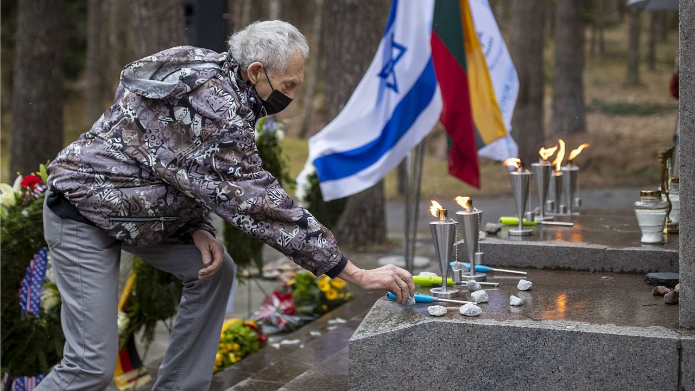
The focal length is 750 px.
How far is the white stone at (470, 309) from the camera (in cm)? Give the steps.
Opposite edges: (458, 309), (481, 309)
Actual size ~ 8.6 cm
Apparent size = 481 - 458 = 23 px
Depth = focal length * actual size / apparent size = 750 * 8.6 / 23 = 280.4 cm
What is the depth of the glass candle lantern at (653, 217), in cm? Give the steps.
Opposite edges: (651, 190), (651, 244)
Actual size ~ 27.6 cm
Apparent size = 244 - 190 = 54 px
Depth = focal length * actual size / apparent size = 750 * 27.6 / 54 = 383.3 cm
